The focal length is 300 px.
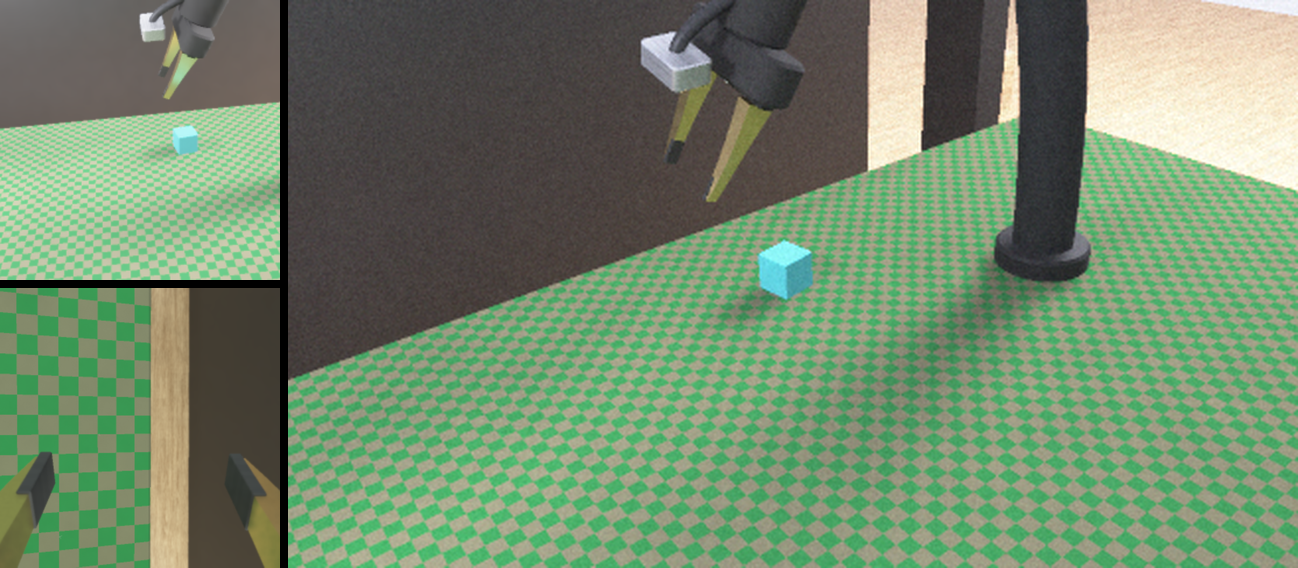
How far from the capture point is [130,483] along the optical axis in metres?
0.195

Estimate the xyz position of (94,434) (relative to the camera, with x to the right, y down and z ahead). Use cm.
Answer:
(-2.9, 0.4, 18.8)

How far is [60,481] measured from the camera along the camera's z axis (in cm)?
18.4

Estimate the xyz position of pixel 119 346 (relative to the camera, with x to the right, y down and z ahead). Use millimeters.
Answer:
(-13, -52, 191)

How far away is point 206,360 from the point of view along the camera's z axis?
2.907 feet

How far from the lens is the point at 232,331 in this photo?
2.471ft

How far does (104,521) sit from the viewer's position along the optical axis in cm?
19.1

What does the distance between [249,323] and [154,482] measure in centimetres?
54.9

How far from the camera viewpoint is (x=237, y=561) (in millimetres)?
733

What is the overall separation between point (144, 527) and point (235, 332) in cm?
65.7

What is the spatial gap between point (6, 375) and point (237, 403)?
0.639 meters

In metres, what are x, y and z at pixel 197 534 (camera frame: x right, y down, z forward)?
(0.181, 0.332, 0.945)

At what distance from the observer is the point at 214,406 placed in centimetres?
84.2

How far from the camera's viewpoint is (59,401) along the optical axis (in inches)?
7.19

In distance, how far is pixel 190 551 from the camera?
39.47 inches
